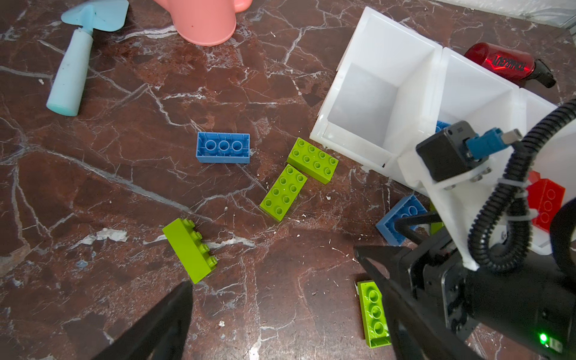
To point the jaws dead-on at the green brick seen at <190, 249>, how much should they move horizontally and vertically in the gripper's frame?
left: 9.8 centimeters and down: 6.8 centimeters
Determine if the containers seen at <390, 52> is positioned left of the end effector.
no
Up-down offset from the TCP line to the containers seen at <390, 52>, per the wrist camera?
up: 11.0 centimeters
